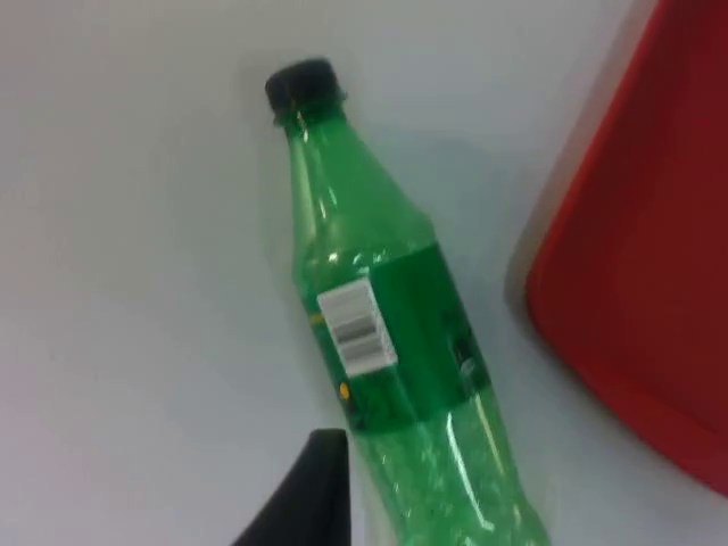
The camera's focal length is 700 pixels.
Which one is farther, camera-wise: the spot at pixel 3,243 or the spot at pixel 564,306? Answer in JSON.
=> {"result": "spot at pixel 564,306"}
Which one is farther, camera-wise: the spot at pixel 527,427 or the spot at pixel 102,107? Answer in JSON.
=> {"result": "spot at pixel 527,427"}
Which one is farther, camera-wise: the spot at pixel 661,176 or the spot at pixel 354,362? Answer in JSON.
=> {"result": "spot at pixel 661,176"}
Tell me if the spot at pixel 654,222 is beyond 200mm from the camera. Answer in JSON.
=> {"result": true}
Tell me the distance between the spot at pixel 527,427 and the spot at pixel 564,306. In millimeters, please. Answer in JSON.
=> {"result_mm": 61}
